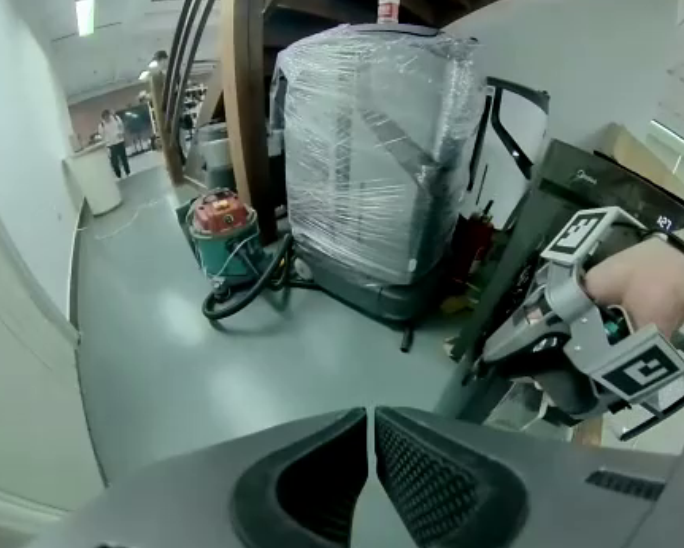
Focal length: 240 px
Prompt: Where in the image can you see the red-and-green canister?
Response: (222,223)

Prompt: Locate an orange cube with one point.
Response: Not in view.

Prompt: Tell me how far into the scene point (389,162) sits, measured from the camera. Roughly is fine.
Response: 67 cm.

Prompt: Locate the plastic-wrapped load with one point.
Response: (370,162)

